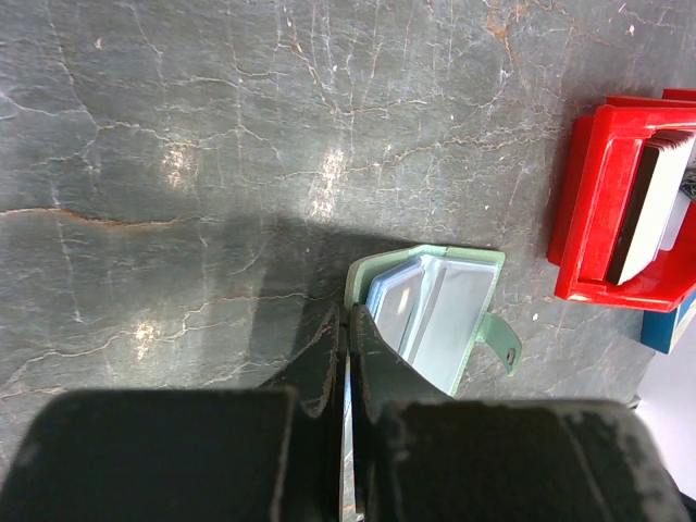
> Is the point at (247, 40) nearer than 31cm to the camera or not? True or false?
true
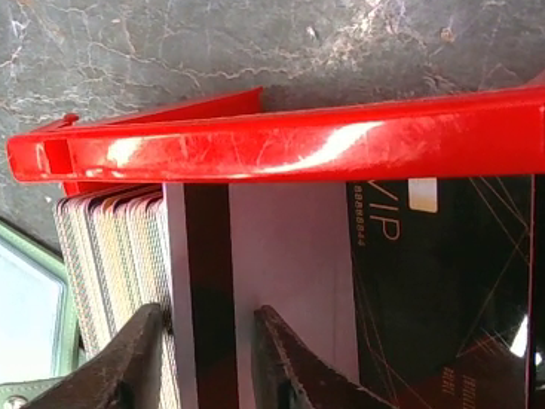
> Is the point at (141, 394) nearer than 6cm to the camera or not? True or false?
false
